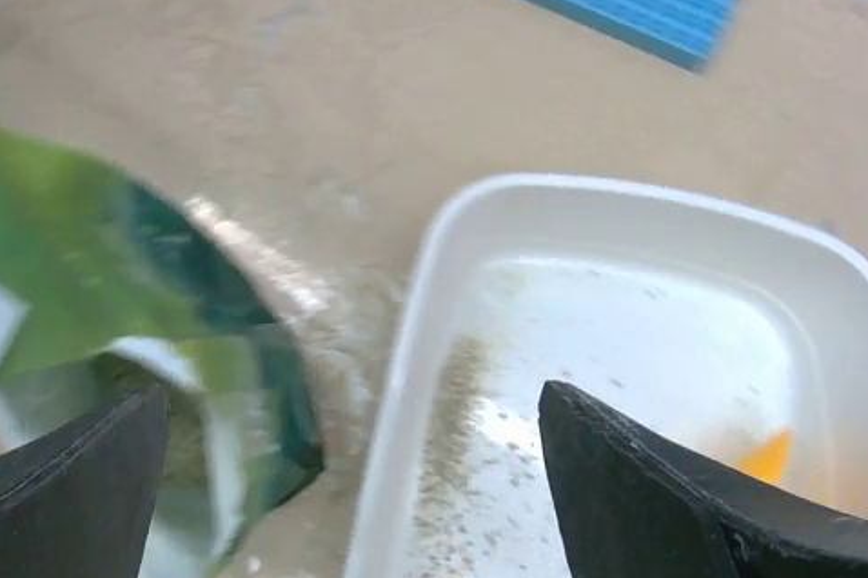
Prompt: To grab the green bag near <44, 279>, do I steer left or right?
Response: left

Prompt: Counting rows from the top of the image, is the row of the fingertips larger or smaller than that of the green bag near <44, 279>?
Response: larger

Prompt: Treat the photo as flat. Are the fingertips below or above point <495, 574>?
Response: above

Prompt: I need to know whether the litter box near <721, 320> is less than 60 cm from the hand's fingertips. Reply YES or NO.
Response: YES

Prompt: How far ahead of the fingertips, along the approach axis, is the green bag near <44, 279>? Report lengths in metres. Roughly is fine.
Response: roughly 0.08 m

